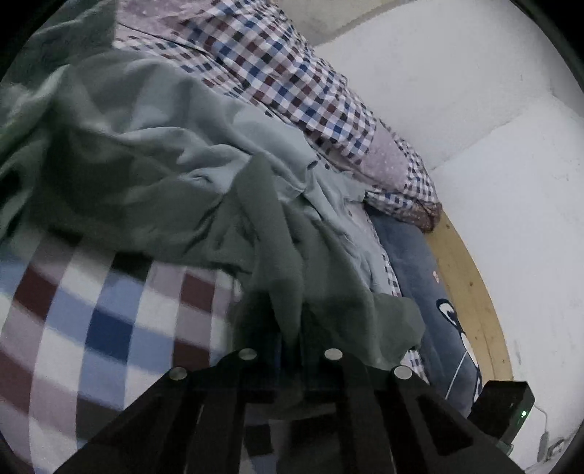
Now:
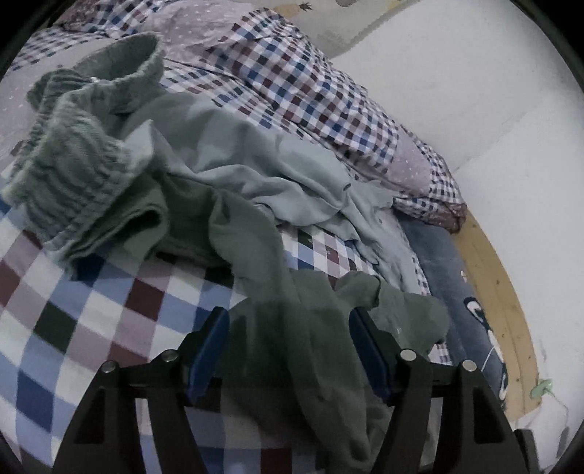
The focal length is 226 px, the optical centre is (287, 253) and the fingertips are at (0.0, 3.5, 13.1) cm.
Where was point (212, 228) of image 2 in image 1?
[128, 202]
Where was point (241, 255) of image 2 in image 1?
[158, 233]
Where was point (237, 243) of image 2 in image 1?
[155, 218]
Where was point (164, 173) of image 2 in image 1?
[71, 130]
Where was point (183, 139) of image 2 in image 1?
[117, 98]
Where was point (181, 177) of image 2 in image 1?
[91, 136]
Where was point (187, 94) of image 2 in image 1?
[137, 53]
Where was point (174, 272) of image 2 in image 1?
[74, 258]
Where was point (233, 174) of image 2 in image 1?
[165, 137]
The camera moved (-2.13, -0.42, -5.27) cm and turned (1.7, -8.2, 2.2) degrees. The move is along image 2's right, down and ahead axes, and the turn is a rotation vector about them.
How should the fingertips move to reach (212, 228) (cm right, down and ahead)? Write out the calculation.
In image 1: (128, 202)
Lens distortion: too large to triangulate
Depth by eye: about 16.2 cm
Right of the camera: about -5.6 cm
Down from the camera: about -1.9 cm
From the fingertips = (right, down, depth) - fingertips = (-5.6, -1.9, 16.2) - (0.0, 3.5, 13.1) = (-5.6, -5.4, 3.1) cm
If I closed now, would that point be between the fingertips? no
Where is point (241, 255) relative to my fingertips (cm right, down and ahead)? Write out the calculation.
In image 1: (158, 233)
Lens distortion: too large to triangulate
Depth by eye: about 16.7 cm
Right of the camera = (x - centre x) * depth / focal length = (241 - 287) * 16.7 / 226 = -3.4 cm
Down from the camera = (y - centre y) * depth / focal length = (255 - 253) * 16.7 / 226 = 0.1 cm
From the fingertips = (right, down, depth) - fingertips = (-3.4, 0.1, 16.7) - (0.0, 3.5, 13.1) = (-3.4, -3.4, 3.6) cm
If I closed now, would that point be between the fingertips? no
